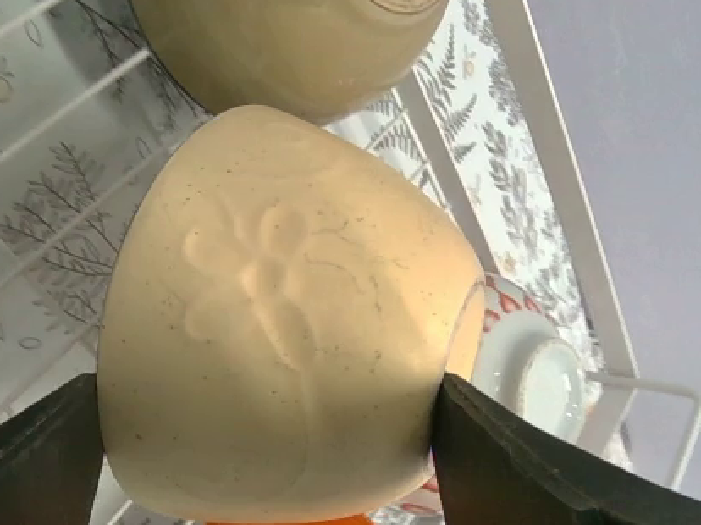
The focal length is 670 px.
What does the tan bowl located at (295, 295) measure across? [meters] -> Around 0.070 m.
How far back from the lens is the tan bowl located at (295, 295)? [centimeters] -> Around 13.2 cm.
